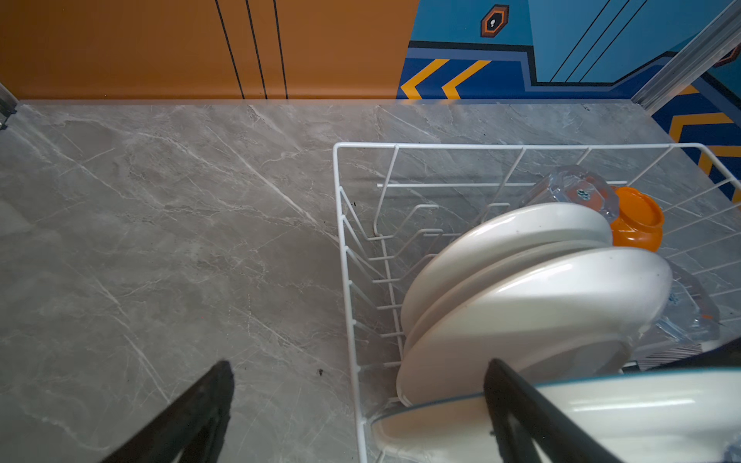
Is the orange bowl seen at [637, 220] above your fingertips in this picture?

Yes

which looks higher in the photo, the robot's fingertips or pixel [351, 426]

The robot's fingertips

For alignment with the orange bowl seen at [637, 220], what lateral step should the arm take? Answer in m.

Right by 0.307 meters

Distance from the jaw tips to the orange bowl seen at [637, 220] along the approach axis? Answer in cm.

19.3 centimeters

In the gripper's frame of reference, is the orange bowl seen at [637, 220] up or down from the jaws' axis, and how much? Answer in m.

Down by 0.034 meters

